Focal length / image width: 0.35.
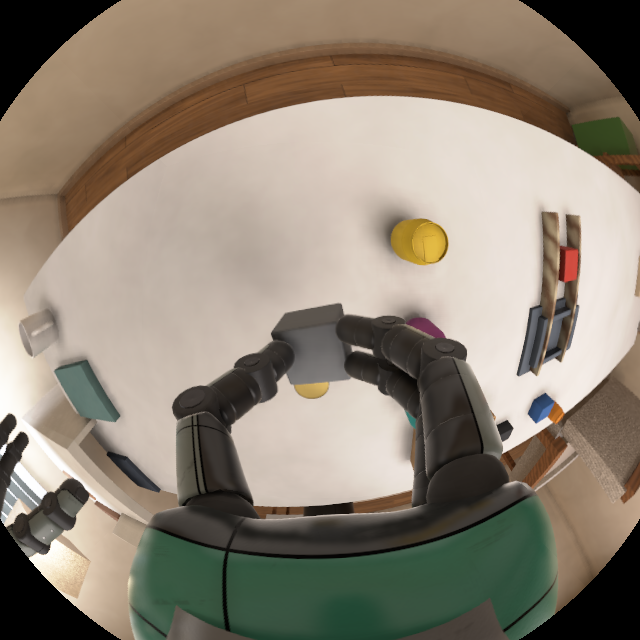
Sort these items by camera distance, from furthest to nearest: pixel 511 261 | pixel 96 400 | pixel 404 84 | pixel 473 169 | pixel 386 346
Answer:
pixel 404 84, pixel 96 400, pixel 511 261, pixel 473 169, pixel 386 346

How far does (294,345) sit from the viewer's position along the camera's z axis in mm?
128

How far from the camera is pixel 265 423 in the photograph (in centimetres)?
32.1

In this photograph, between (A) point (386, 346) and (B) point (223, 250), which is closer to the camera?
(A) point (386, 346)

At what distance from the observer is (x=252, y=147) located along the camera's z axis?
18.6 cm

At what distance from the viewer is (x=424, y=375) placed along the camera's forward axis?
0.07 metres

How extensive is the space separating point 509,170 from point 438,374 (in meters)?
0.33

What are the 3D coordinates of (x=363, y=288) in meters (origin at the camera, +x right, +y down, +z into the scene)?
(0.048, -0.035, 0.245)

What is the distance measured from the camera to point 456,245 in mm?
225

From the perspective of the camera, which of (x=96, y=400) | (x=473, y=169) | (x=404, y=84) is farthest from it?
(x=404, y=84)

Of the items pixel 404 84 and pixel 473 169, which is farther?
pixel 404 84

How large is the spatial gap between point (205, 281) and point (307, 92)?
1074 mm

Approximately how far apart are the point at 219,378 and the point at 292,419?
25.7 centimetres

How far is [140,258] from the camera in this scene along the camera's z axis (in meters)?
0.23

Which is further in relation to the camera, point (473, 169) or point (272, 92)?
point (272, 92)

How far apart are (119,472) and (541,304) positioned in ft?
7.48

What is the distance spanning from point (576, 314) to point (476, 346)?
268 mm

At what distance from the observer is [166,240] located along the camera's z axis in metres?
0.22

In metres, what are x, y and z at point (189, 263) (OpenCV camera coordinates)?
(-0.154, -0.067, 0.231)

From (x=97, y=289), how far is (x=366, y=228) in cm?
40.9

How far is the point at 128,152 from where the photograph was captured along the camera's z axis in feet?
2.26

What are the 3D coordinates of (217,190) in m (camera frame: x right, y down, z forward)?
(-0.112, -0.141, 0.202)

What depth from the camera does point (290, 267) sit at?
0.24 m
